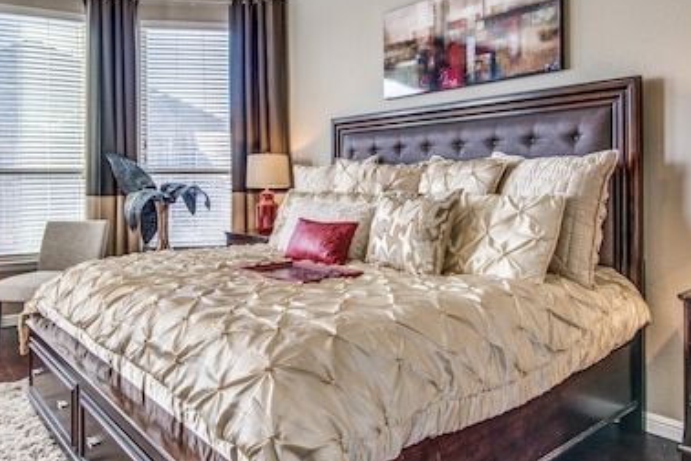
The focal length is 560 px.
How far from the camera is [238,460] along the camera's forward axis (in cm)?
132

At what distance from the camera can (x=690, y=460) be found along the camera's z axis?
231 cm

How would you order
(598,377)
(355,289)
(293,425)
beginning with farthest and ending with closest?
(598,377) > (355,289) > (293,425)

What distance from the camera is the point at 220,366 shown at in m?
1.46

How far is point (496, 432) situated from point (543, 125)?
1.75 m

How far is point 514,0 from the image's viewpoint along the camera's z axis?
10.5 feet

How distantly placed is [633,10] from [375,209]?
157 centimetres

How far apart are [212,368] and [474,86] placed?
2623 millimetres

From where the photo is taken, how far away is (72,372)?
206cm

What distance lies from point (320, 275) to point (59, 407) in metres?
1.22

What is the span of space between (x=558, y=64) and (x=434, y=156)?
33.0 inches

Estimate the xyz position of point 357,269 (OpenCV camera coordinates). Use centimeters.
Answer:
(4, 17, 254)

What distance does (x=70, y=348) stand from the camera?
7.24 ft

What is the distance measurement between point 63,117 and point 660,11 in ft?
14.2

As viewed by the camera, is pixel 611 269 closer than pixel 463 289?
No

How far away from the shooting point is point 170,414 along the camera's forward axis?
5.14ft

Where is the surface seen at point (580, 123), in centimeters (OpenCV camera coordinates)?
(116, -55, 295)

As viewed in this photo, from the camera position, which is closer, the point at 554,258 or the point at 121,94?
the point at 554,258

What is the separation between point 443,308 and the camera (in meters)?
1.87

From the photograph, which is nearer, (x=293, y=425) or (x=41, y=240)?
(x=293, y=425)

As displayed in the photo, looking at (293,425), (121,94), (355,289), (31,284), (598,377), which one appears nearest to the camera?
(293,425)

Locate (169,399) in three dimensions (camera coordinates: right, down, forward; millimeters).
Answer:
(-503, 477, 1568)

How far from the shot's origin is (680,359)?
9.21 ft
